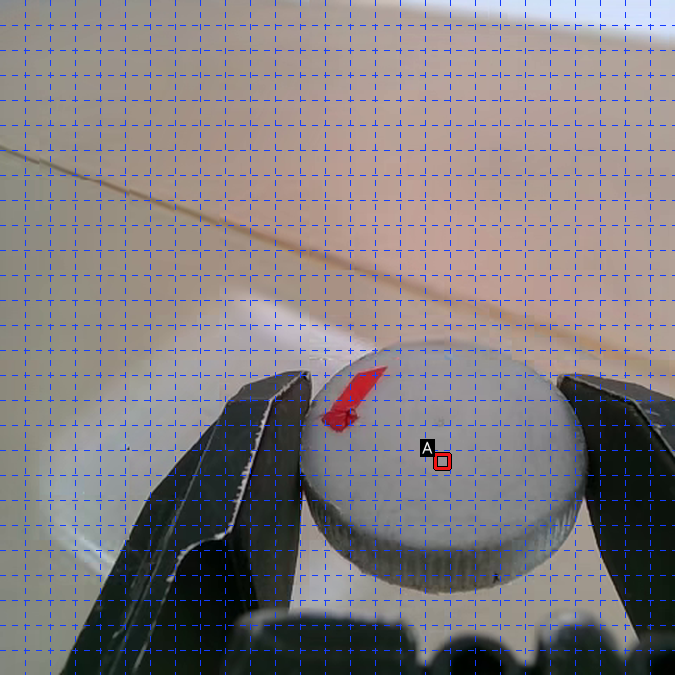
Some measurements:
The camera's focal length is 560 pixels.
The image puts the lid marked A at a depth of 8.4 cm.
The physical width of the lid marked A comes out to 4.4 cm.
